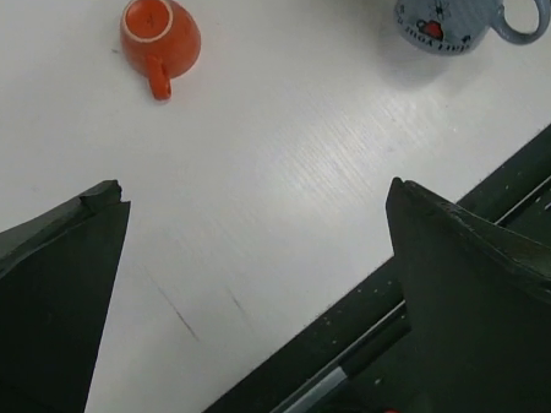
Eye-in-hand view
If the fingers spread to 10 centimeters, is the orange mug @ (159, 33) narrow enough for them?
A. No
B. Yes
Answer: B
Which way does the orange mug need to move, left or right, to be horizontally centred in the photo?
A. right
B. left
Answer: A
